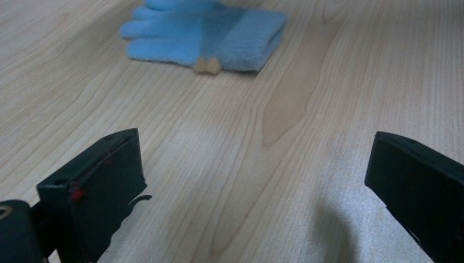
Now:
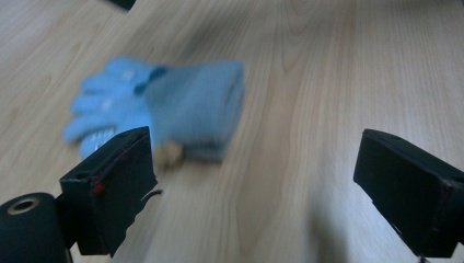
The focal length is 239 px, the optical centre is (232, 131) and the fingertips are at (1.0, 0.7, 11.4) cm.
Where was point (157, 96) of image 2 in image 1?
[210, 23]
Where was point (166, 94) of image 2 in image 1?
[218, 24]
